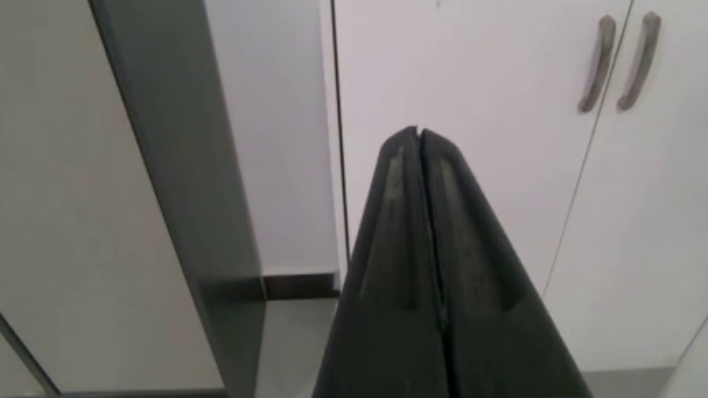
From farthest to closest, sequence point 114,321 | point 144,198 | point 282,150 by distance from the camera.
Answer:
point 282,150, point 114,321, point 144,198

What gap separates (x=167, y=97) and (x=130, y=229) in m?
0.134

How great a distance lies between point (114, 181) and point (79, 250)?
0.376 ft

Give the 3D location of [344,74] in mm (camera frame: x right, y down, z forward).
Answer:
(-8, -98, 427)

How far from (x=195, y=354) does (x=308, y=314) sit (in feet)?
1.081

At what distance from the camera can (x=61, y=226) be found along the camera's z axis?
545 millimetres

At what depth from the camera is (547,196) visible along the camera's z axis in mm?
535

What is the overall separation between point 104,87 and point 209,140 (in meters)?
0.240

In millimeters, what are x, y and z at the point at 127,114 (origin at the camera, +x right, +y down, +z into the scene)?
(-186, -70, 451)

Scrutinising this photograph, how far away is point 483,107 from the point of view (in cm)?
45.7

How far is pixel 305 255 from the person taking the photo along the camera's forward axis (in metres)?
0.975

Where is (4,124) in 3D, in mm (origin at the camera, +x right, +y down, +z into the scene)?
(-291, -63, 461)

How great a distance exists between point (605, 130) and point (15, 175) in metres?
0.530

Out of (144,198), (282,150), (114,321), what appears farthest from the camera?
(282,150)

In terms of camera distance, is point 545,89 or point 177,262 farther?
point 177,262

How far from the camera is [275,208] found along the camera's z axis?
2.920ft

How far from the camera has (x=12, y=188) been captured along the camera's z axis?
510 millimetres

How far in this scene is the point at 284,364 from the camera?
0.961m

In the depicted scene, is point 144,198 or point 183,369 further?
point 183,369

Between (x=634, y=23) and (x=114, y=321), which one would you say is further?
(x=114, y=321)

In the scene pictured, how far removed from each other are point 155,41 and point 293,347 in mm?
632

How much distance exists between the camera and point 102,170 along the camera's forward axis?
493 millimetres

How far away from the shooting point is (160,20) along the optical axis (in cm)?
50.6
